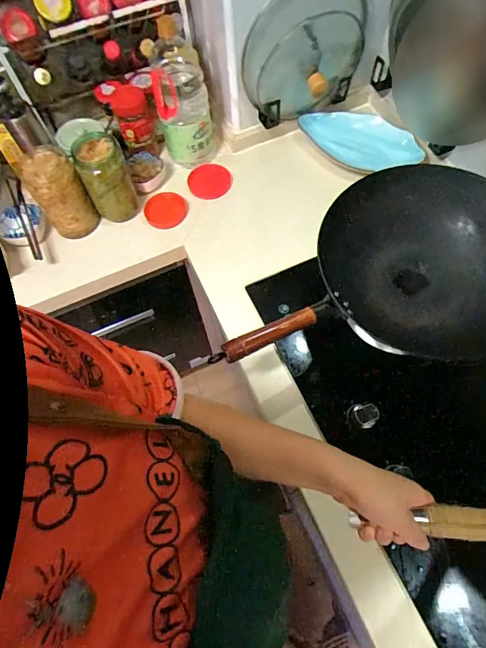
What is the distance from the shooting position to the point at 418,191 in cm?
71.8

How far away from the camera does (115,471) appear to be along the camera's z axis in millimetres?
285

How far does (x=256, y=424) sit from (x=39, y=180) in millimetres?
615

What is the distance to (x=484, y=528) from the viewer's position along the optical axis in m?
0.444

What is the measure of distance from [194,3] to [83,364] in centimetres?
92.2

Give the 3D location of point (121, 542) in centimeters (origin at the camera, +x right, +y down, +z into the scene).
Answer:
(-8.0, 14.4, 26.6)

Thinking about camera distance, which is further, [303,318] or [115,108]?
[115,108]

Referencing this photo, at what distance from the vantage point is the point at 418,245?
741mm

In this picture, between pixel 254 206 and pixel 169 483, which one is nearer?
pixel 169 483

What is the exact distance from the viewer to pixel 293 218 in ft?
3.139

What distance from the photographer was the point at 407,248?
746 millimetres

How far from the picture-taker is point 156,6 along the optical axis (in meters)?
0.856

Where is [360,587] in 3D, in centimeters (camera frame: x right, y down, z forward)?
(17.1, 38.2, 58.4)

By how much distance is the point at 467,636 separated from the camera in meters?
0.553

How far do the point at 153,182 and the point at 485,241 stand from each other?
0.680 m

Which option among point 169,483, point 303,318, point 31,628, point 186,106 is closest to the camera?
point 31,628

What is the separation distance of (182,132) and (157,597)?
84.5cm

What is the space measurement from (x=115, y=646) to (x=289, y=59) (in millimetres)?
926

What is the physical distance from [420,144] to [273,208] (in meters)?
0.339

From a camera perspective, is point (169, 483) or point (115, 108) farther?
point (115, 108)

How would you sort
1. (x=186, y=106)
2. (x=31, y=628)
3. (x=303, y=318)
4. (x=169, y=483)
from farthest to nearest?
(x=186, y=106)
(x=303, y=318)
(x=169, y=483)
(x=31, y=628)

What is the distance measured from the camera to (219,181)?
98.0 cm

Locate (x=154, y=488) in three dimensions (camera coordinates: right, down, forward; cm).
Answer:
(-6.7, 12.4, 30.6)
